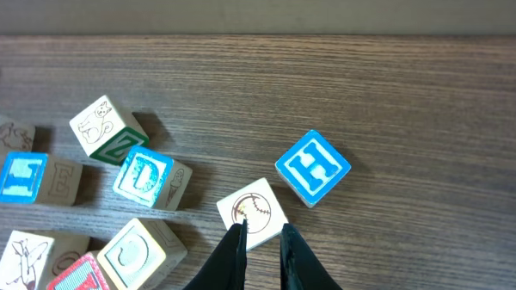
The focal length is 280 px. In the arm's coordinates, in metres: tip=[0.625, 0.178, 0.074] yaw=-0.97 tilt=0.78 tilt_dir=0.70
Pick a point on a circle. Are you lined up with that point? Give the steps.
Circle: pixel (251, 208)
Going straight down, the gripper lands at: (272, 236)
Gap right in the image ≈ -0.011 m
Gap up in the image ≈ 0.014 m
Image right, in the arm's axes = (cos(yaw), sin(yaw)) = (cos(-0.97), sin(-0.97)) = (0.565, -0.825)
Image up, in the arm's axes = (-sin(yaw), cos(yaw)) = (0.825, 0.565)
Move = gap right · image right + gap up · image up = -0.011 · (0.565, -0.825) + 0.014 · (0.825, 0.565) = (0.005, 0.017) m
Goal = tip + move = (0.625, 0.178) + (0.005, 0.017) = (0.630, 0.195) m
Distance to move = √(0.005² + 0.017²) = 0.018 m
Lined up (within 0.02 m)? 0.018 < 0.02, so yes
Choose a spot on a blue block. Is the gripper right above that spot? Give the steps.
Blue block: pixel (312, 166)
Going straight down, the gripper lands at: (272, 236)
Gap right in the image ≈ 0.022 m
Gap up in the image ≈ 0.036 m
Image right, in the arm's axes = (cos(yaw), sin(yaw)) = (cos(-0.97), sin(-0.97)) = (0.565, -0.825)
Image up, in the arm's axes = (-sin(yaw), cos(yaw)) = (0.825, 0.565)
Move = gap right · image right + gap up · image up = 0.022 · (0.565, -0.825) + 0.036 · (0.825, 0.565) = (0.042, 0.002) m
Goal = tip + move = (0.625, 0.178) + (0.042, 0.002) = (0.667, 0.180) m
Distance to move = √(0.042² + 0.002²) = 0.042 m
Lined up (within 0.02 m)? 0.042 ≥ 0.02, so no
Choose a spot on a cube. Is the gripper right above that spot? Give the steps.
Cube: pixel (107, 130)
Going straight down, the gripper lands at: (272, 236)
Gap right in the image ≈ -0.101 m
Gap up in the image ≈ 0.061 m
Image right, in the arm's axes = (cos(yaw), sin(yaw)) = (cos(-0.97), sin(-0.97)) = (0.565, -0.825)
Image up, in the arm's axes = (-sin(yaw), cos(yaw)) = (0.825, 0.565)
Move = gap right · image right + gap up · image up = -0.101 · (0.565, -0.825) + 0.061 · (0.825, 0.565) = (-0.007, 0.118) m
Goal = tip + move = (0.625, 0.178) + (-0.007, 0.118) = (0.618, 0.296) m
Distance to move = √((-0.007)² + 0.118²) = 0.118 m
Lined up (within 0.02 m)? 0.118 ≥ 0.02, so no
